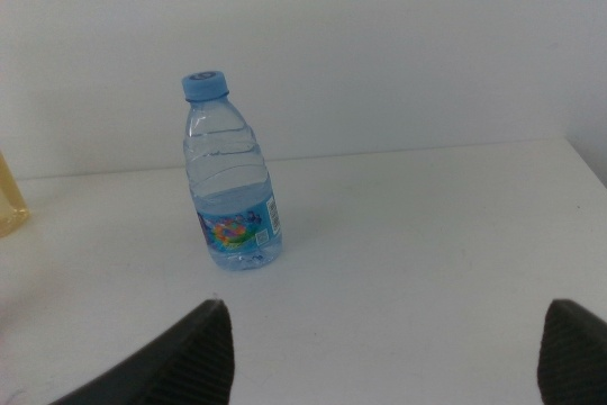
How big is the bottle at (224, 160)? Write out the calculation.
True span: about 16.8 cm
Edges: (202, 73), (251, 268)
Span in pixels = sqrt((251 - 202)^2 + (268 - 73)^2) = 201 px
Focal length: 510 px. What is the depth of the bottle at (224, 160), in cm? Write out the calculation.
Depth = focal length * true span / span in pixels = 510 * 16.8 / 201 = 42.6 cm
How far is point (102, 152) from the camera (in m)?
0.674
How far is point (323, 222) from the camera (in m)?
0.510
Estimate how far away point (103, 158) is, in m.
0.678
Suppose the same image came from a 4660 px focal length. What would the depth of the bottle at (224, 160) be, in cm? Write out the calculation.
Depth = focal length * true span / span in pixels = 4660 * 16.8 / 201 = 389.5 cm
